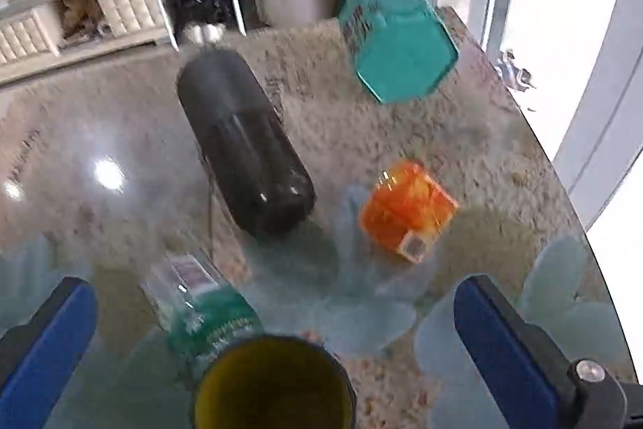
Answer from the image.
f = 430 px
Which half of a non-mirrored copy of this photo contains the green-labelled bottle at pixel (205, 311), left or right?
left
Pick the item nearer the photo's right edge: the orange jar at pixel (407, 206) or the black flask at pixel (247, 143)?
the orange jar
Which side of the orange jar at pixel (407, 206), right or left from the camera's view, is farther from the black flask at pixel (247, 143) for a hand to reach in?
right
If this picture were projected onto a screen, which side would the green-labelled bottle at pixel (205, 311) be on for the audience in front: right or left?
left
